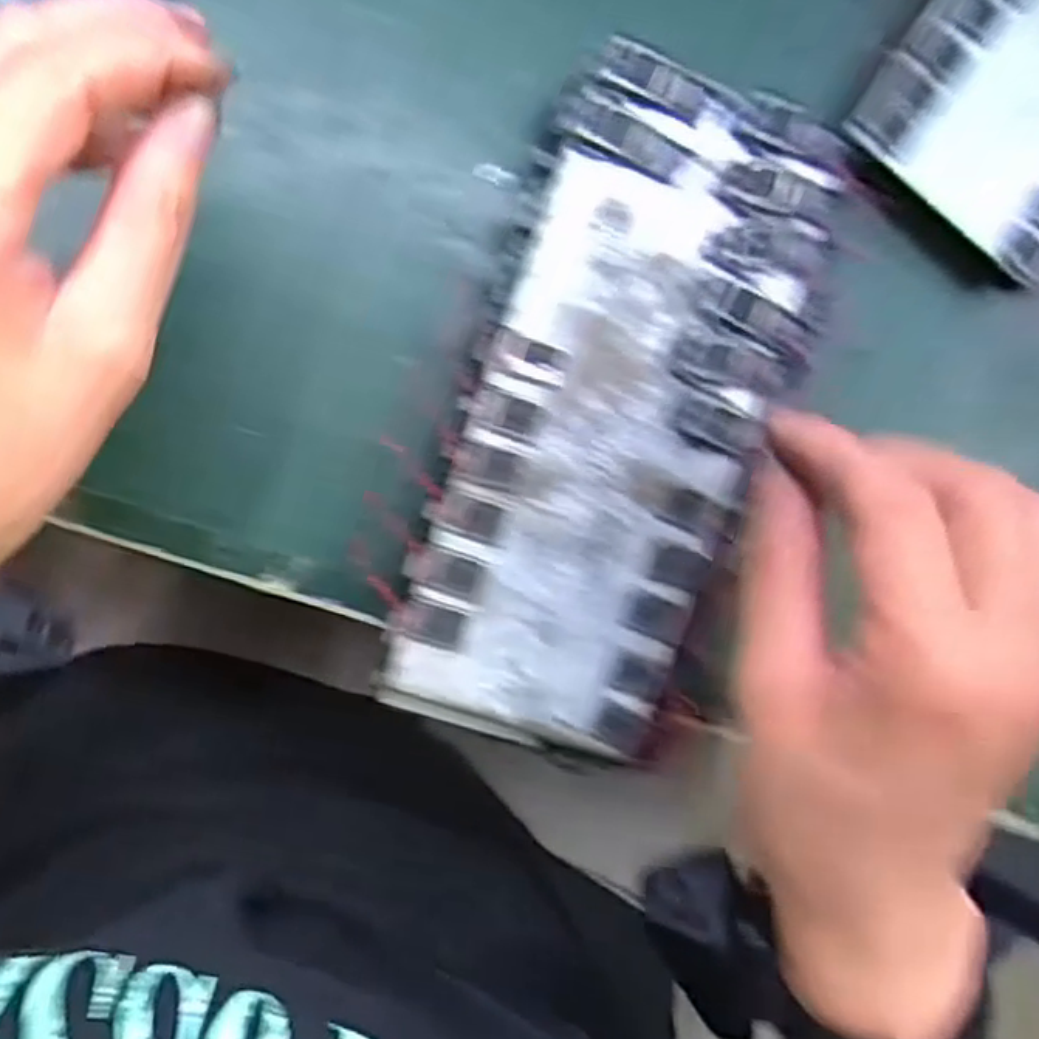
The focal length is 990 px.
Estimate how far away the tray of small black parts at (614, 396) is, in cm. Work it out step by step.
Edge pixels: (728, 85), (508, 738)
Physical span ≈ 20.8 cm
Span in the image = √((728 − 508)² + (738 − 85)²) = 689 px
Depth = focal length × physical span ÷ span in the image = 990 × 20.8 ÷ 689 = 29.9 cm
